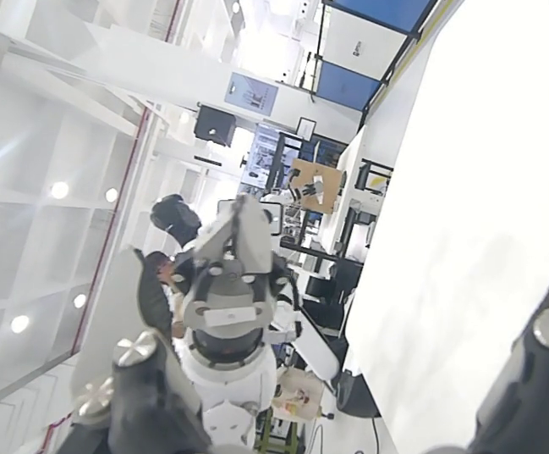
Between the surface at (122, 203) and the surface at (144, 268), the one lying at greater depth is the surface at (122, 203).
The image puts the surface at (245, 90) at a depth of 3.70 m.
As the crow flies, the surface at (245, 90) to the surface at (78, 76) is 1.33 m.
Of the surface at (99, 395) and the surface at (23, 379), the more remote from the camera is the surface at (23, 379).
